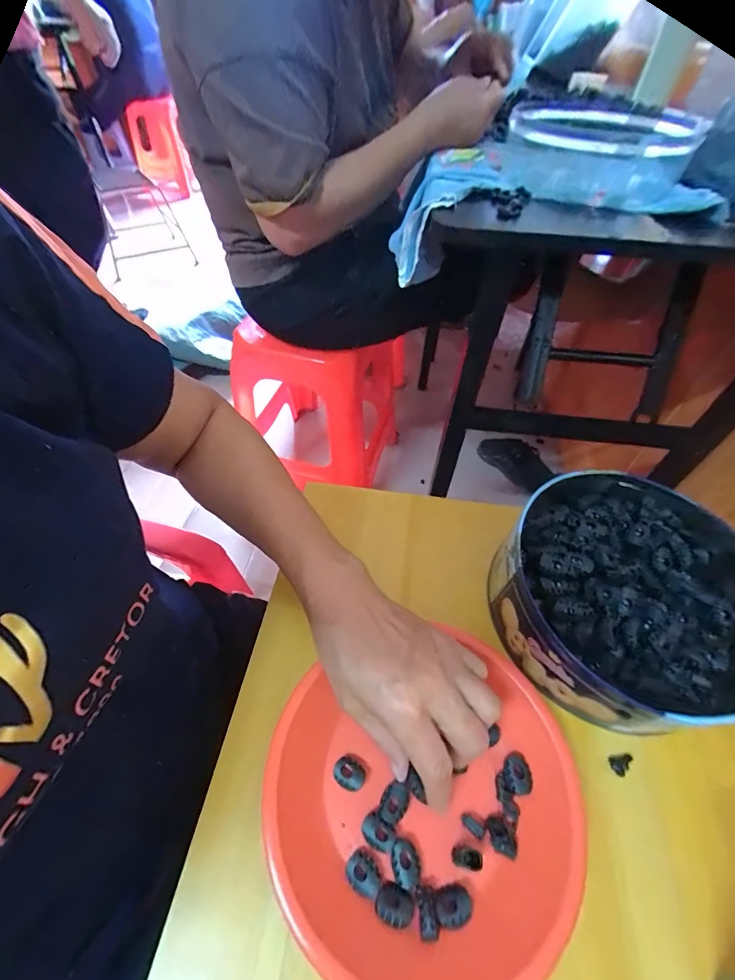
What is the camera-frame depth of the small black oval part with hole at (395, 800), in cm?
25.7
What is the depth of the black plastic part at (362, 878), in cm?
23.7
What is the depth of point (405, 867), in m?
0.24
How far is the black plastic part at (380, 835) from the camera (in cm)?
24.6
